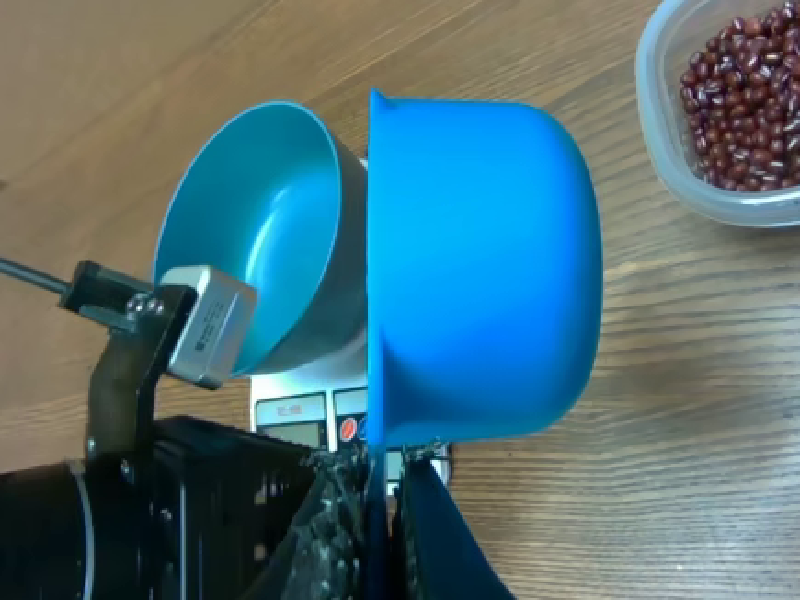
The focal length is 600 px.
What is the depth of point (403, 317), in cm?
8.8
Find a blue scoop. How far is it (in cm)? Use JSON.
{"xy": [484, 229], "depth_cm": 9.1}
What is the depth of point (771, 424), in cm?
25.1
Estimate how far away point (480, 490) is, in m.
0.322
